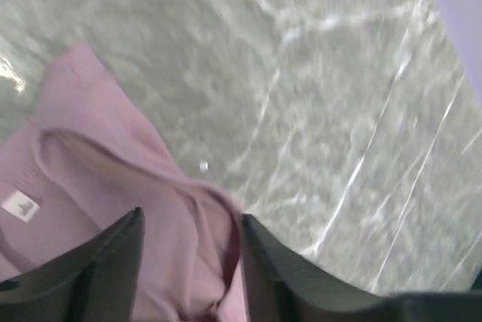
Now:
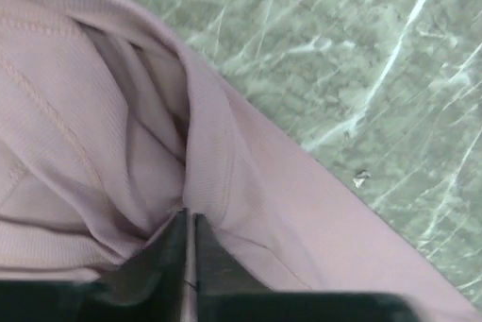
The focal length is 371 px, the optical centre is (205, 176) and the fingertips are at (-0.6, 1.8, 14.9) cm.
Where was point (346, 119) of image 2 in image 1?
[312, 244]
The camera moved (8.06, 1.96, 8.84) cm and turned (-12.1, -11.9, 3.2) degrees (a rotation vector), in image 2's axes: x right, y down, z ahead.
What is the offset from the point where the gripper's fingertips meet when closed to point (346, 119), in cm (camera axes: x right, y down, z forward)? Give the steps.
Match in image 1: (312, 244)
Lens distortion: small
Without the rotation = (312, 244) rotated by (12.1, 11.9, -3.2) degrees = (402, 158)
Parallax in x = 402 - 346 = 56 px
Pixels from centre = 402 - 205 = 197 px
Depth = (focal length × move right - pixels from centre × move ahead) / parallax = (371 × 8.06 - 197 × 8.84) / 56 = (2990.26 - 1741.48) / 56 = 1248.78 / 56 = 22.3 cm
Right of the camera = (x - centre x) × depth / focal length = (346 - 205) × 22.3 / 371 = 8.5 cm
Down from the camera = (y - centre y) × depth / focal length = (119 - 176) × 22.3 / 371 = -3.4 cm
From the fingertips = (right, down, depth) - fingertips = (8.5, -3.4, 22.3) - (-0.6, 1.8, 14.9) = (9.1, -5.2, 7.4) cm
Between the fingers? no
